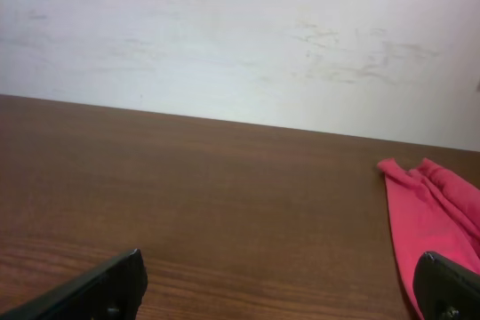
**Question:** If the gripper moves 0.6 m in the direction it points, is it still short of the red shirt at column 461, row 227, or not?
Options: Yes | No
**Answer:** No

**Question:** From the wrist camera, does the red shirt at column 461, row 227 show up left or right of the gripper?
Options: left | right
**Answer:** right

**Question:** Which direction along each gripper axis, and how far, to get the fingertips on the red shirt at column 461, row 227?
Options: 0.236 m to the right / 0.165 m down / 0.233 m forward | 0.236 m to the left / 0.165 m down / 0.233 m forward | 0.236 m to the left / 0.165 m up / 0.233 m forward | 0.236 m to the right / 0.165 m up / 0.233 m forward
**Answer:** 0.236 m to the right / 0.165 m down / 0.233 m forward

